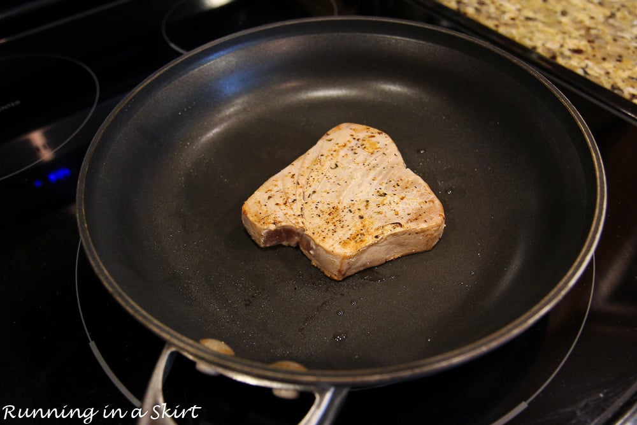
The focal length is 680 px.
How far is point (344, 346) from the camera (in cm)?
40.5
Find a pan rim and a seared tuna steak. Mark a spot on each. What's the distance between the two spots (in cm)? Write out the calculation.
Pan rim: at (378, 372), depth ≈ 33.1 cm
Seared tuna steak: at (346, 203), depth ≈ 45.0 cm
Offset across the image ≈ 8.4 cm
Depth offset = 45.0 − 33.1 = 11.9 cm
Total distance = √(offset across the image² + depth offset²) = √(8.4² + 11.9²) = 14.6 cm
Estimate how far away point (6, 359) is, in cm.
41.3
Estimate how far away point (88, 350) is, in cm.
41.5
